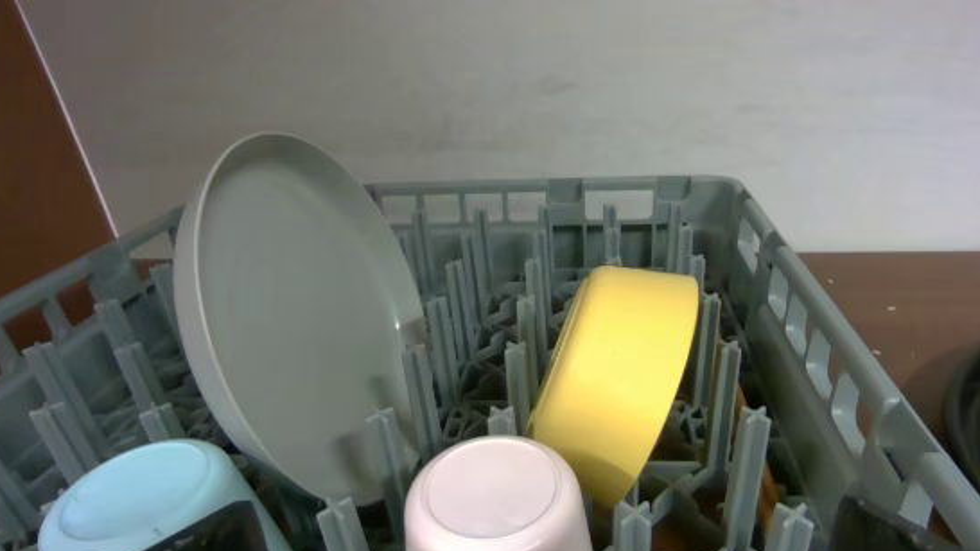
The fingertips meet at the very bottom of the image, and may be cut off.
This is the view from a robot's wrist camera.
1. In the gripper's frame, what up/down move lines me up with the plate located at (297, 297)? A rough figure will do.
down 4 cm
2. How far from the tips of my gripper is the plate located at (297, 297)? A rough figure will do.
24 cm
